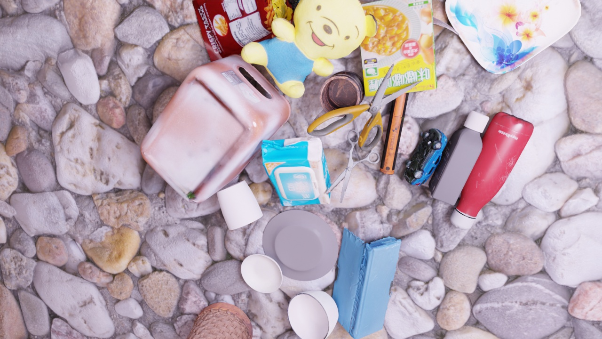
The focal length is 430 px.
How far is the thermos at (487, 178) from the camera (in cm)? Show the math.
Edge pixels: (517, 117), (458, 228)
True size across the line of sight ≈ 24.2 cm
Size in pixels = √((517 - 458)² + (228 - 117)²) = 126 px
Depth = focal length · true size / size in pixels = 430 · 24.2 / 126 = 82.6 cm
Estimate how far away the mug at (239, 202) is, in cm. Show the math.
Edge pixels: (230, 185), (247, 225)
True size across the line of sight ≈ 9.6 cm
Size in pixels = √((247 - 230)² + (225 - 185)²) = 43 px
Depth = focal length · true size / size in pixels = 430 · 9.6 / 43 = 96.0 cm
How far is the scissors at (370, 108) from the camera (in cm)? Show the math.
Edge pixels: (307, 131), (392, 70)
True size across the line of sight ≈ 19.0 cm
Size in pixels = √((392 - 307)² + (131 - 70)²) = 105 px
Depth = focal length · true size / size in pixels = 430 · 19.0 / 105 = 77.8 cm
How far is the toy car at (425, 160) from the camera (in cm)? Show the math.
Edge pixels: (439, 130), (411, 184)
True size across the line of sight ≈ 12.2 cm
Size in pixels = √((439 - 411)² + (184 - 130)²) = 61 px
Depth = focal length · true size / size in pixels = 430 · 12.2 / 61 = 86.0 cm
